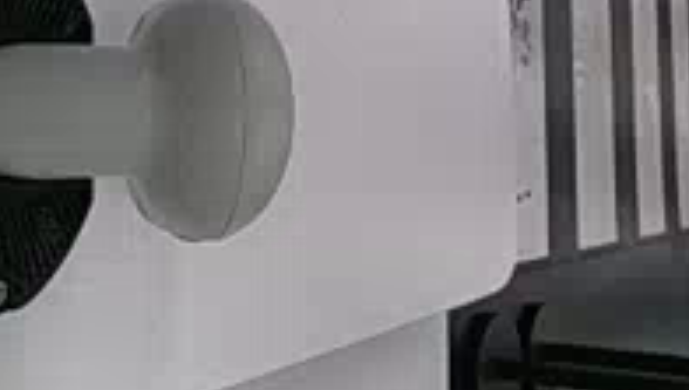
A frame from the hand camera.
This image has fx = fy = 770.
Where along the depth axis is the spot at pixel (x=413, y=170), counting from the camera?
43.6 cm.

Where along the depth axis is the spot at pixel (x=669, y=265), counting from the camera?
431.2 cm.

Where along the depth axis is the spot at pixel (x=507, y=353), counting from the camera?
234.2 cm.

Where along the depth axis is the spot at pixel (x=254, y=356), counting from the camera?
33.1 cm.

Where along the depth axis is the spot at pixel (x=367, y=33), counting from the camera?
39.9 cm.

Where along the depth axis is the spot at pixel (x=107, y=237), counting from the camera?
26.8 cm.

